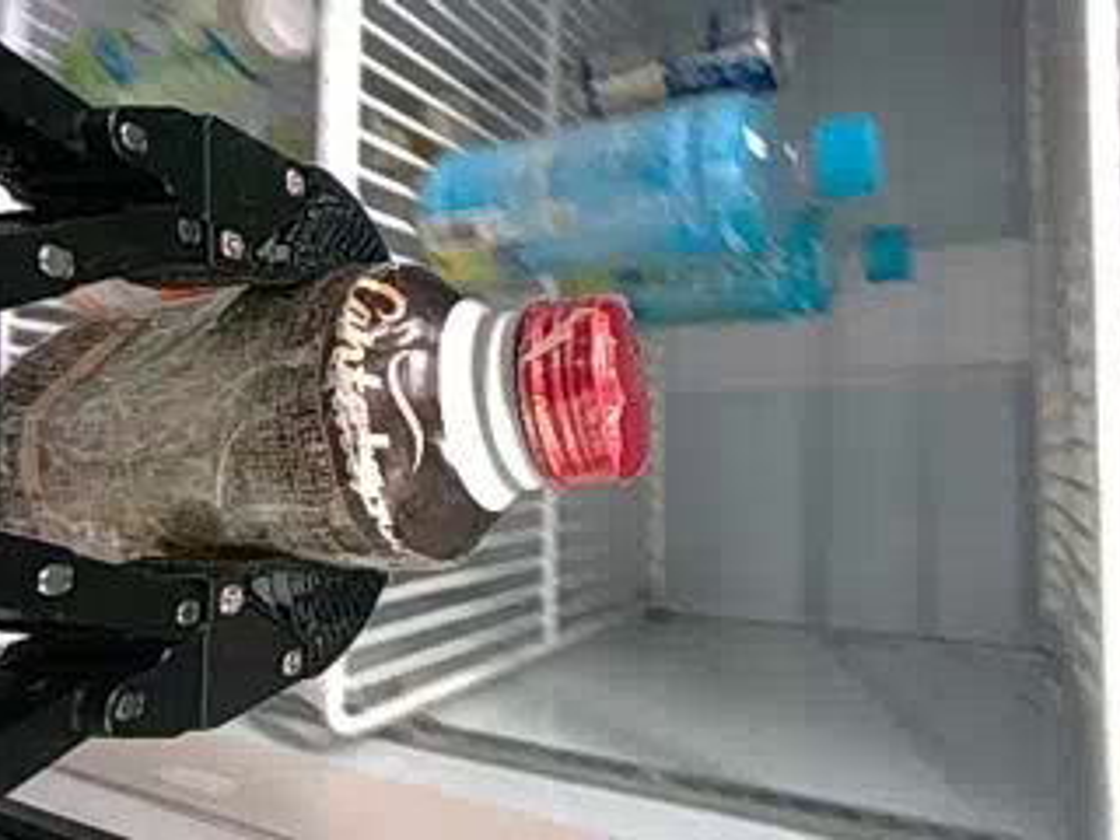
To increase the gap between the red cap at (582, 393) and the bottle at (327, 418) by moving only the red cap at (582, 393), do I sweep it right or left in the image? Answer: right
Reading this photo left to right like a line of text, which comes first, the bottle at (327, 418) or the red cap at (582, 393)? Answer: the bottle
